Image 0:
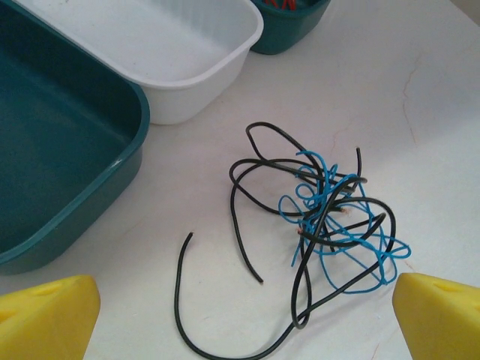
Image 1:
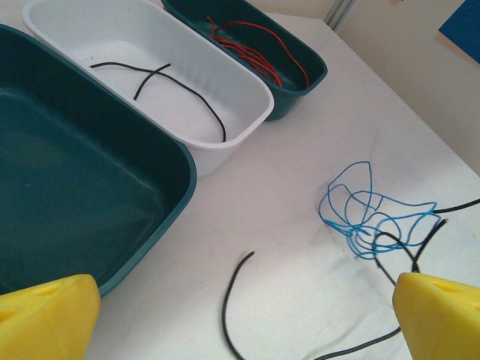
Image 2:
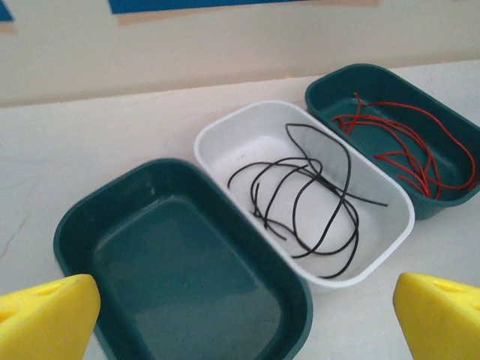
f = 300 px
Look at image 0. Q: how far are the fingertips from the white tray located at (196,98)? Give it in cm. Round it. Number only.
19
